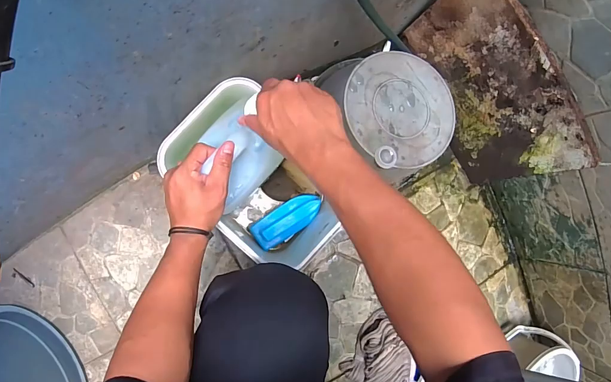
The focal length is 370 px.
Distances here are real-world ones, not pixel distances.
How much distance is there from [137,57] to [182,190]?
0.159 metres

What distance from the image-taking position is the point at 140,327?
32.9 cm

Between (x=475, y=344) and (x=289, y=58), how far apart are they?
0.498 metres

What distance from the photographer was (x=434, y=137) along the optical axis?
0.585 meters

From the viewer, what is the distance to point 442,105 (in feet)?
1.932

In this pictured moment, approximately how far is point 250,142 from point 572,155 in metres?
0.522

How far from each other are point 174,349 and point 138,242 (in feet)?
1.405

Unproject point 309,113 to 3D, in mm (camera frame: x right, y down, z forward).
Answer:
(5, -75, 357)

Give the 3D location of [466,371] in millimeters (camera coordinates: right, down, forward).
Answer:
(121, 124, 227)

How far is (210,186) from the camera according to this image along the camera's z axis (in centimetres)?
41.6

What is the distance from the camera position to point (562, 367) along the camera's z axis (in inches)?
27.36

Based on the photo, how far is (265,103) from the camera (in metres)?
0.372

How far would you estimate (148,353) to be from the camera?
31.0cm

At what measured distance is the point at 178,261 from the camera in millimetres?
387

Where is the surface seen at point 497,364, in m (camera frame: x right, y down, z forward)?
(0.145, 0.118, 0.224)

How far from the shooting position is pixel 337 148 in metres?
0.340

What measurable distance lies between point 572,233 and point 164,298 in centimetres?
73.9
